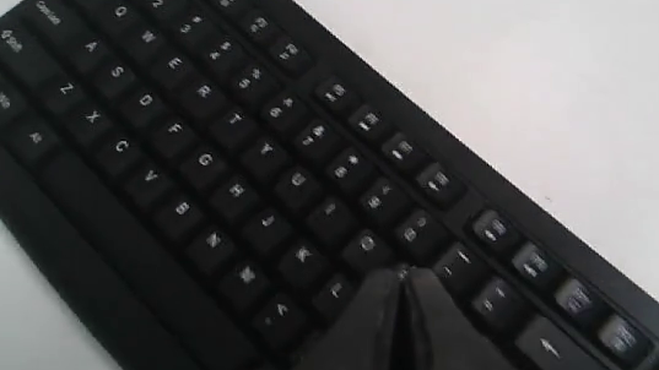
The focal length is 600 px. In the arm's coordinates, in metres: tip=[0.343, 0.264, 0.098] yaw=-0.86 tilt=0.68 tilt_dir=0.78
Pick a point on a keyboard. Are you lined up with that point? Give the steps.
Keyboard: at (211, 168)
Spot straight below the gripper: (404, 360)
Gap right in the picture ≈ -0.075 m
Gap up in the picture ≈ 0.070 m
Picture right, in the arm's axes = (cos(yaw), sin(yaw)) = (cos(-0.86), sin(-0.86)) = (0.652, -0.758)
Picture up, in the arm's axes = (-sin(yaw), cos(yaw)) = (0.758, 0.652)
Move = gap right * picture right + gap up * picture up = -0.075 * (0.652, -0.758) + 0.070 * (0.758, 0.652) = (0.004, 0.102) m
Goal = tip + move = (0.343, 0.264) + (0.004, 0.102) = (0.347, 0.366) m
Distance to move = sqrt(0.004^2 + 0.102^2) = 0.102 m
Lined up (within 0.02 m)? 0.102 >= 0.02, so no
